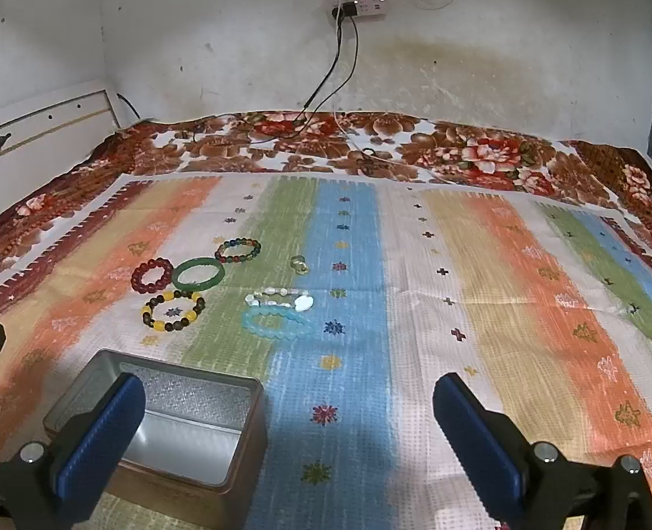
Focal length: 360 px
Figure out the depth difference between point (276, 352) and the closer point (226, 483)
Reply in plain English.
Approximately 185mm.
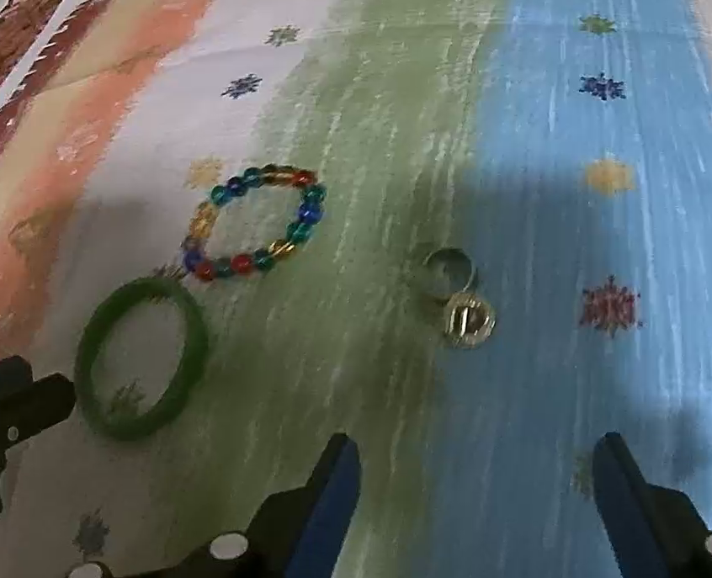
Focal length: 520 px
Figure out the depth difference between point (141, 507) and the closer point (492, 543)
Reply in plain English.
Approximately 39mm.
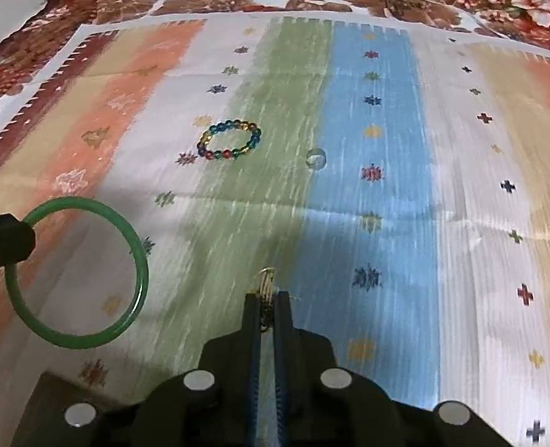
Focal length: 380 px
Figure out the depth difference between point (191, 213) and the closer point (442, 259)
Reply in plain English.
Approximately 51mm.
